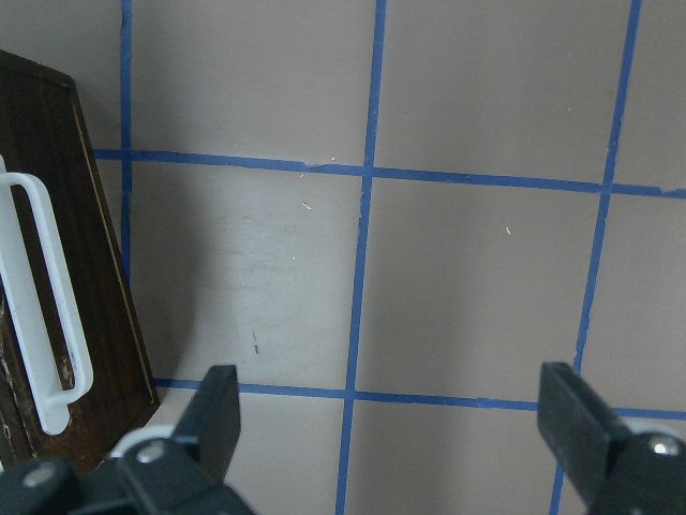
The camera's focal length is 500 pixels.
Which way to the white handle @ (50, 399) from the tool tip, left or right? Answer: left
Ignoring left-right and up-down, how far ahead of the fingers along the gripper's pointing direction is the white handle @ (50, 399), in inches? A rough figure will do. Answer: 7
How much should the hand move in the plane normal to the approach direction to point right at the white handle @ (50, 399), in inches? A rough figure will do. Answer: left: 9, down: 4
